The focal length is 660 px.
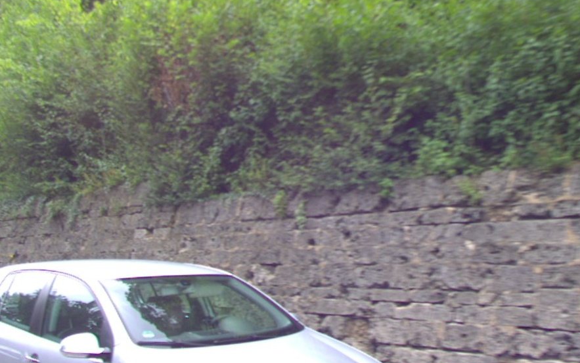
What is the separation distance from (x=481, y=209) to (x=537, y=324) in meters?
1.32

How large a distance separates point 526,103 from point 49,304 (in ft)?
17.0

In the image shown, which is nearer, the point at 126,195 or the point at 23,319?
the point at 23,319

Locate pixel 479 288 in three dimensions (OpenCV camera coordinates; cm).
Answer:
(186, 101, 624)

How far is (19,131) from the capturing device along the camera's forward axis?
14557 mm

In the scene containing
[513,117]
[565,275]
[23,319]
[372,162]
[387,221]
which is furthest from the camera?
[372,162]

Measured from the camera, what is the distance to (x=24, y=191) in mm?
14632

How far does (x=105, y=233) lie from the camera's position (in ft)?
38.8

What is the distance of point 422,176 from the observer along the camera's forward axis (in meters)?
7.31

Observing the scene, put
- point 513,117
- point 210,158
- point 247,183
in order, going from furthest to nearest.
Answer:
point 210,158, point 247,183, point 513,117

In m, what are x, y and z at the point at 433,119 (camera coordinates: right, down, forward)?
(1.71, -0.71, 7.75)

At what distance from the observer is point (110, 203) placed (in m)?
12.0

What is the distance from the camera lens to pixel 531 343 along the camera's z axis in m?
5.67

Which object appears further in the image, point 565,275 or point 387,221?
point 387,221

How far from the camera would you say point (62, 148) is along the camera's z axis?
45.1ft

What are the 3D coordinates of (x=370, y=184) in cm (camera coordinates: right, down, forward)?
(97, 4, 775)

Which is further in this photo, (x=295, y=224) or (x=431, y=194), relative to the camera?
(x=295, y=224)

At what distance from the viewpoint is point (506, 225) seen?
20.6ft

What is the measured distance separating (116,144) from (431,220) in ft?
24.3

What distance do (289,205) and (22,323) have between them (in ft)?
13.5

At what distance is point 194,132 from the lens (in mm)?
10234

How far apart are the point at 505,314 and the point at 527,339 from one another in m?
0.31

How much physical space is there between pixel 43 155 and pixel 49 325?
8.65 meters
